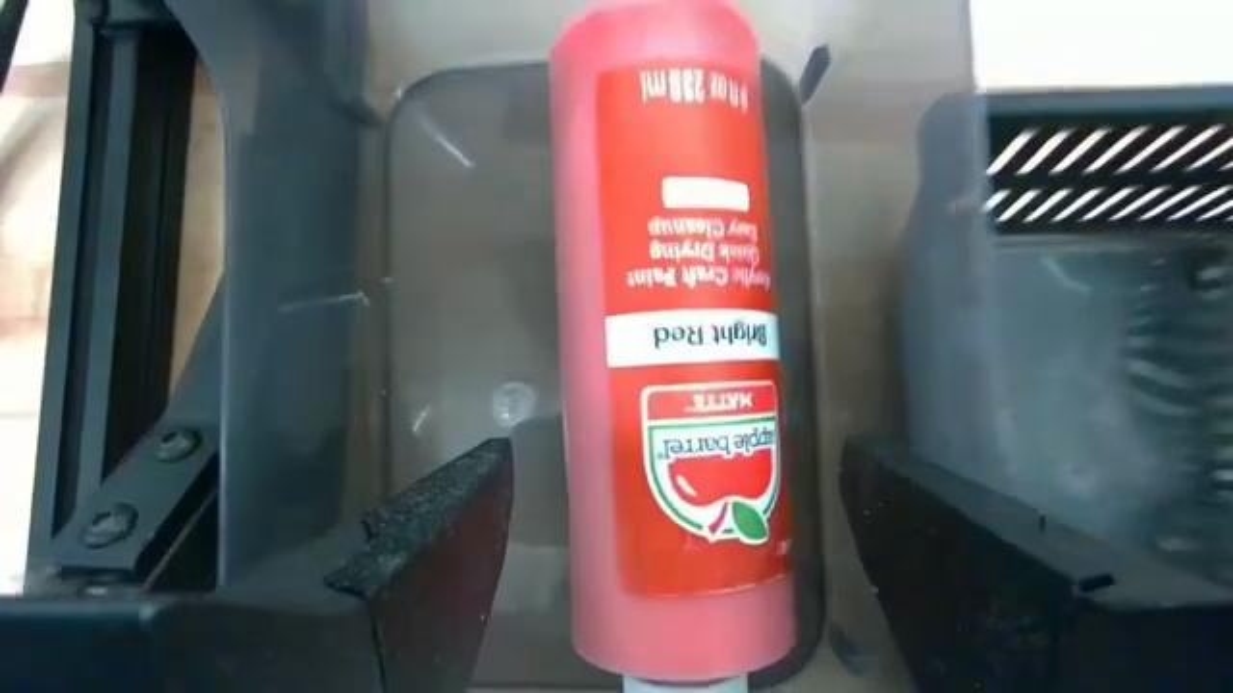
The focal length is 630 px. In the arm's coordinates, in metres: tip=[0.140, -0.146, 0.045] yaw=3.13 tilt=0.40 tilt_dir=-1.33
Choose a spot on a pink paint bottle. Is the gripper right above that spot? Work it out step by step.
Pink paint bottle: at (665, 282)
Spot straight below the gripper: (679, 461)
Gap right in the image ≈ -0.002 m
Gap up in the image ≈ 0.030 m
Image right, in the arm's axes = (cos(yaw), sin(yaw)) = (cos(3.13), sin(3.13)) = (-1.000, 0.012)
Image up, in the arm's axes = (-sin(yaw), cos(yaw)) = (-0.012, -1.000)
Move = gap right * image right + gap up * image up = -0.002 * (-1.000, 0.012) + 0.030 * (-0.012, -1.000) = (0.002, -0.030) m
Goal = tip + move = (0.140, -0.146) + (0.002, -0.030) = (0.142, -0.176) m
Distance to move = sqrt(0.002^2 + (-0.030)^2) = 0.030 m
Lined up (within 0.02 m)? 0.030 >= 0.02, so no
